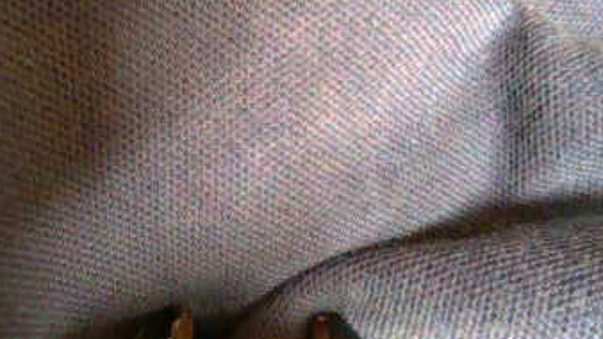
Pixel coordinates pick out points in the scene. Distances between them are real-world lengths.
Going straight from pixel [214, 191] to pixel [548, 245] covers 0.058 m.
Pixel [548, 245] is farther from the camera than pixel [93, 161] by 0.026 m.
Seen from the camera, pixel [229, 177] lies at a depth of 0.084 m.
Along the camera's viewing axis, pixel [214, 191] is 0.084 m out.
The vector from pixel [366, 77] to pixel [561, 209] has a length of 0.048 m.
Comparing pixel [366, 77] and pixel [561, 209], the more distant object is pixel [561, 209].
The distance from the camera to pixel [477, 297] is 0.098 m.
